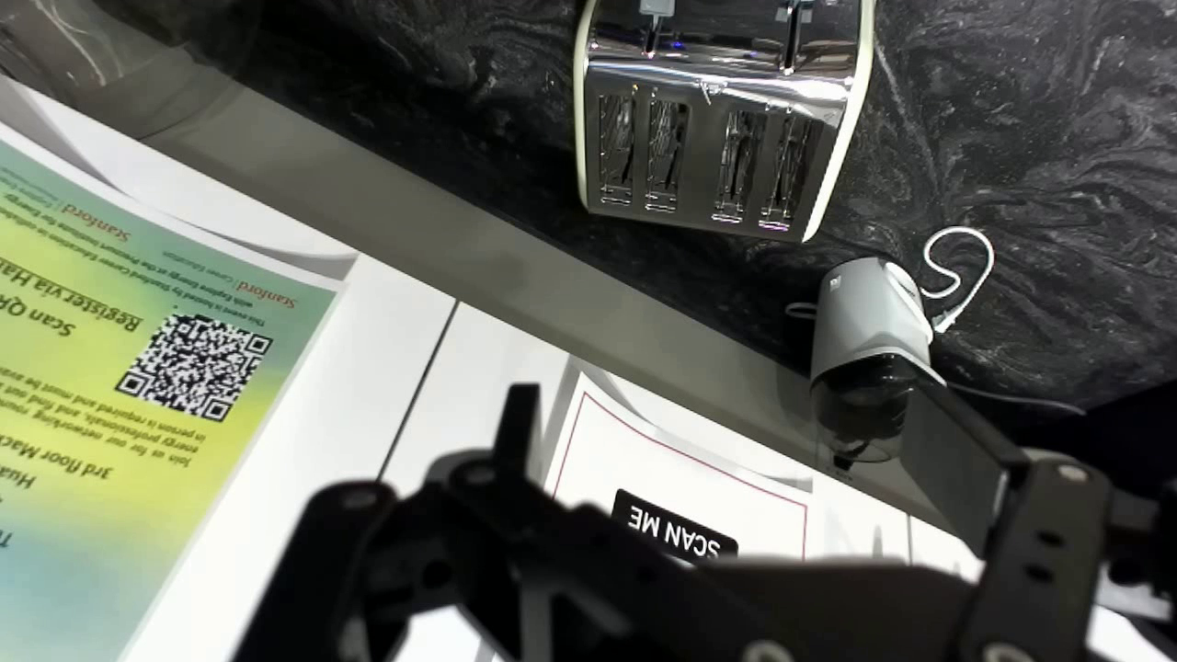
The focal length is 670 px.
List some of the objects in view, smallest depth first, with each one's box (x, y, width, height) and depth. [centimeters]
- green yellow poster: [0, 127, 337, 535]; 34.9 cm
- white paper sign: [545, 375, 272, 185]; 45.9 cm
- silver toaster: [574, 0, 300, 241]; 65.2 cm
- clear plastic container: [0, 0, 262, 138]; 70.3 cm

